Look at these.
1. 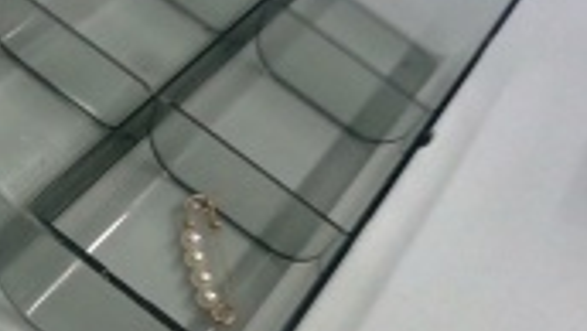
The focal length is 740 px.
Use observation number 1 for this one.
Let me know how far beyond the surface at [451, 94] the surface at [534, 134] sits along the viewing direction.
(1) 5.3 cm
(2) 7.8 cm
2
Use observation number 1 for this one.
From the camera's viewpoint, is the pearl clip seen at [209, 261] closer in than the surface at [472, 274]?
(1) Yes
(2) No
1
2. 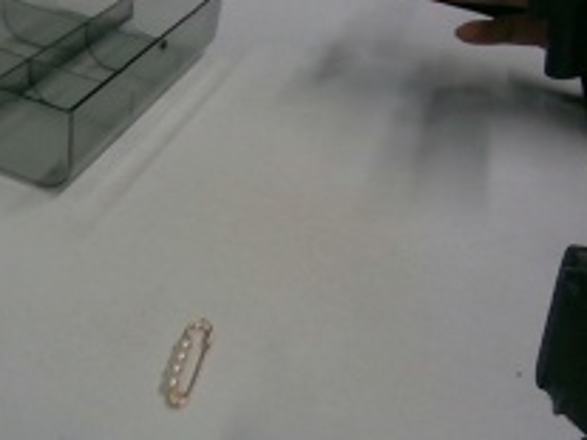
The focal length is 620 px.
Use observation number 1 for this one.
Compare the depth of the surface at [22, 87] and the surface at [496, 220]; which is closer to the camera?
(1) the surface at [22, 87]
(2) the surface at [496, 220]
1
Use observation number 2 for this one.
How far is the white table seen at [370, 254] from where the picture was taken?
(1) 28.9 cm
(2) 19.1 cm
1
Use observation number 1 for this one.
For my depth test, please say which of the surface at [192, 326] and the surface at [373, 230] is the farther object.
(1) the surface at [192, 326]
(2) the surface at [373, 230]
2
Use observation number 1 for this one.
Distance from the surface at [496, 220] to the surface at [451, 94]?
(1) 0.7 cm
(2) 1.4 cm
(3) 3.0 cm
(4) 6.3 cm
4
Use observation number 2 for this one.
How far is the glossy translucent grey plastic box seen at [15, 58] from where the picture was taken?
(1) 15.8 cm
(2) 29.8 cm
2
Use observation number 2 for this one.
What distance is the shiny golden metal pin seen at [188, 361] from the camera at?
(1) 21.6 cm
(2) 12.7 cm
1
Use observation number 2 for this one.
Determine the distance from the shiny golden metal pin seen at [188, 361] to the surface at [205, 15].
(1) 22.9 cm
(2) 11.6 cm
1
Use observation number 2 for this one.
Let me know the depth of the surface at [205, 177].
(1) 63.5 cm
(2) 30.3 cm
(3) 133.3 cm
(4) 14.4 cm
2
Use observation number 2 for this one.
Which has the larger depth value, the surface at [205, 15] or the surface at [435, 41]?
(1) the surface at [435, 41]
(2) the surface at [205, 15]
1
